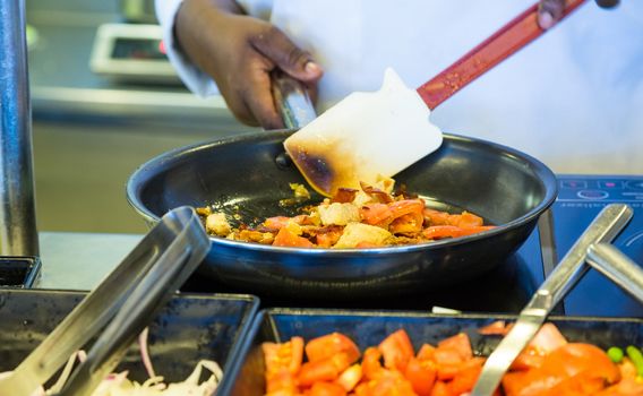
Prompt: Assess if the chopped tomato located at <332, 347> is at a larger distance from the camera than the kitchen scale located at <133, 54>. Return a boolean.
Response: false

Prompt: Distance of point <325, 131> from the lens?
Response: approx. 89.9 centimeters

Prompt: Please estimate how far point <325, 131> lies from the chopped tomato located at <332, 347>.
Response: approx. 27.1 centimeters

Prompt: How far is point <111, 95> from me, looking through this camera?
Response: approx. 166.0 centimeters

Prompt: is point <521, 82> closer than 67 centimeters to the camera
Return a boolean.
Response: false

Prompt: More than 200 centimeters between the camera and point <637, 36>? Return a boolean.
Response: false

